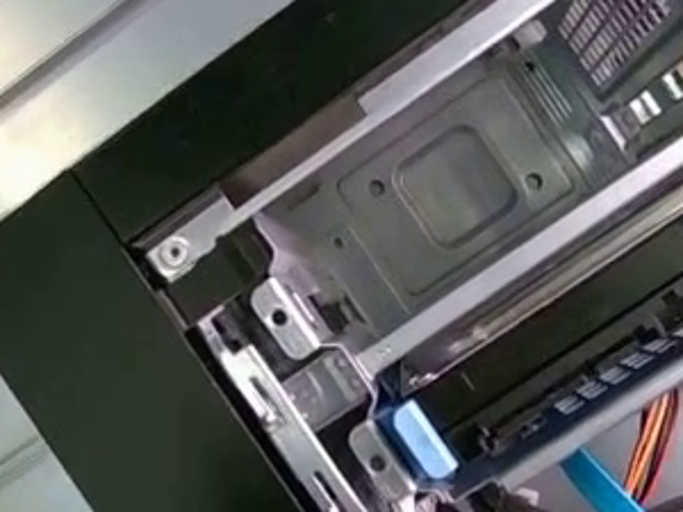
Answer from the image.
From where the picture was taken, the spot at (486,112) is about 341 mm away.
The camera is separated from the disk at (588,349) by 186 mm.
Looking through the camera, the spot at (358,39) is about 171 mm away.
